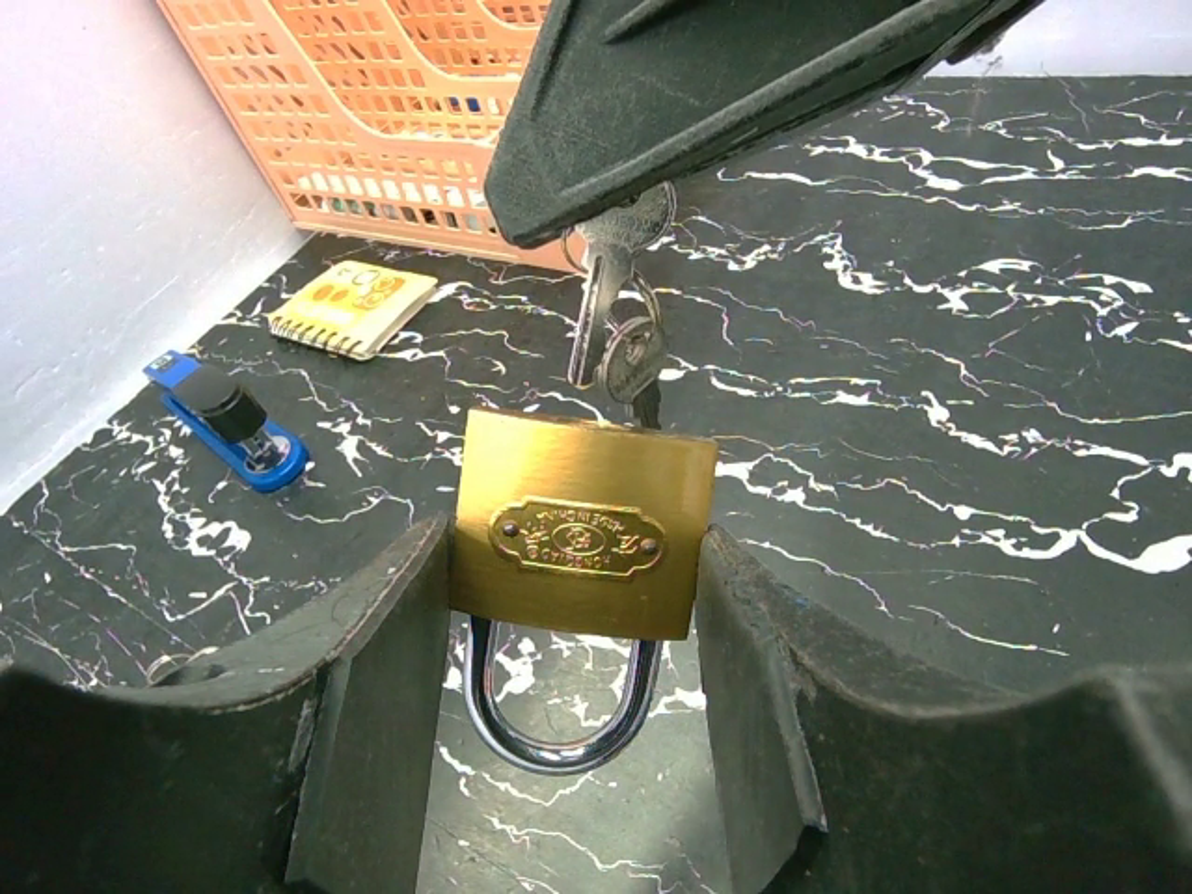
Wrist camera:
straight-line distance the small brass padlock at 582,516 to the silver key at 630,228 - 53 mm
the small brass padlock at 582,516 width - 45 mm
the small brass padlock at 582,516 observed depth - 134 mm
